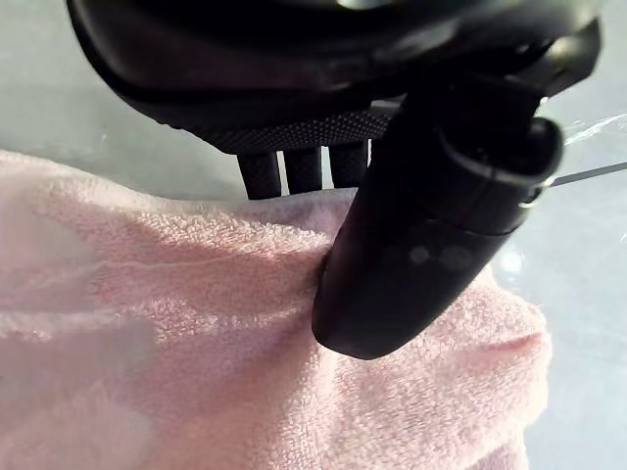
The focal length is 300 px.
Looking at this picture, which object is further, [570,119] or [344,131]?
[570,119]

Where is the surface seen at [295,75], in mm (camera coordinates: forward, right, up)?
(46, -5, 26)

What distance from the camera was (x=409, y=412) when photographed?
101 mm

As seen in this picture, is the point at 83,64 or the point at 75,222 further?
the point at 83,64

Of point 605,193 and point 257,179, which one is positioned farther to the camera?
point 605,193

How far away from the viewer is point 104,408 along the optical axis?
0.126 meters

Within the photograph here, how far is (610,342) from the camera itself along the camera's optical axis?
0.256 meters

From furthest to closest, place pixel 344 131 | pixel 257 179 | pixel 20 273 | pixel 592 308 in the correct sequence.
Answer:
pixel 592 308 > pixel 20 273 > pixel 257 179 > pixel 344 131

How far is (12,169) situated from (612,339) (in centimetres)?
43.3

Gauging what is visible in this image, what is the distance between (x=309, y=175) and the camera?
115 mm

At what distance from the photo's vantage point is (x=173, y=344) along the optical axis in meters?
0.125

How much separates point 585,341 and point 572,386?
0.129 ft

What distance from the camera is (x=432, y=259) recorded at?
0.204 ft

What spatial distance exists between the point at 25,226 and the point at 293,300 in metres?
0.135

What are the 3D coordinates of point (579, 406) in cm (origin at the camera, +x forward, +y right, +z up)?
(24.9, 21.1, -13.5)

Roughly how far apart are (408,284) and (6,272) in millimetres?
180

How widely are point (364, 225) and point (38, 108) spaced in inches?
8.53

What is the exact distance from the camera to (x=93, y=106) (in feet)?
0.575

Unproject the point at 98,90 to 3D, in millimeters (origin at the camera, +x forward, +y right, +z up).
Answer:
(176, -137, 93)

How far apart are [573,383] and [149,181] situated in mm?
357

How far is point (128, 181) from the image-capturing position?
179 millimetres

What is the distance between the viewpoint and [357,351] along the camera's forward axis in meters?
0.087

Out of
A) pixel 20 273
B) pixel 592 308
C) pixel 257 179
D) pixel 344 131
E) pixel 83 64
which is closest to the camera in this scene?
pixel 344 131
